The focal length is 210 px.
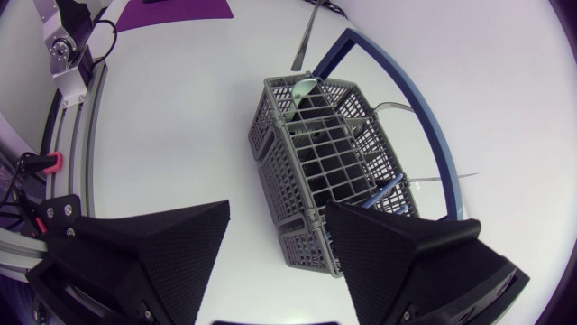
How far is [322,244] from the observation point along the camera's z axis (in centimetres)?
15.7

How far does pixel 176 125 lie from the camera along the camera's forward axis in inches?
11.43

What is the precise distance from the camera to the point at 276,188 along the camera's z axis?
246mm

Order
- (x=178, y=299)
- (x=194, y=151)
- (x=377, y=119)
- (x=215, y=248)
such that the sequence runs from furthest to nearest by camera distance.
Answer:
(x=194, y=151) → (x=377, y=119) → (x=215, y=248) → (x=178, y=299)

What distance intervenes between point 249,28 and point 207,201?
1.484ft

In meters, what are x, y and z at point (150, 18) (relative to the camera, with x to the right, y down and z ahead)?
(-0.358, -0.367, 0.389)

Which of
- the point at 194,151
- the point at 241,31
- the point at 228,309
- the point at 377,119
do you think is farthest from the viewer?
the point at 241,31

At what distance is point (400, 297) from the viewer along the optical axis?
41 mm

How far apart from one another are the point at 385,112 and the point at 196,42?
1.642 ft

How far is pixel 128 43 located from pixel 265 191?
18.08 inches

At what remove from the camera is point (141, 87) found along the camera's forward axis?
0.974ft

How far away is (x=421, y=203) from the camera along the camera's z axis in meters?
0.39

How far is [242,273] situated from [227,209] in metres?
0.17

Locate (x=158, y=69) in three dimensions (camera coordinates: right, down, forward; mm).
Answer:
(-239, -163, 326)

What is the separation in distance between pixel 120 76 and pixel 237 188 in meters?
0.32

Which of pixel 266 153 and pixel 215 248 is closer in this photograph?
pixel 215 248

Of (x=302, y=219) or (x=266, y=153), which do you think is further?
(x=266, y=153)

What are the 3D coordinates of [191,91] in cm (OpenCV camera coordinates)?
(-15.6, -10.6, 32.6)

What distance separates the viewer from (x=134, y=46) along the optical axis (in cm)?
33.3

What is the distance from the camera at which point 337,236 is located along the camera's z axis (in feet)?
0.31

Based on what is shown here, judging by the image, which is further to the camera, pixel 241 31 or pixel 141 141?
pixel 241 31

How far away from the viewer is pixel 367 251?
0.210ft

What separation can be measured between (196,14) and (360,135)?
525 mm
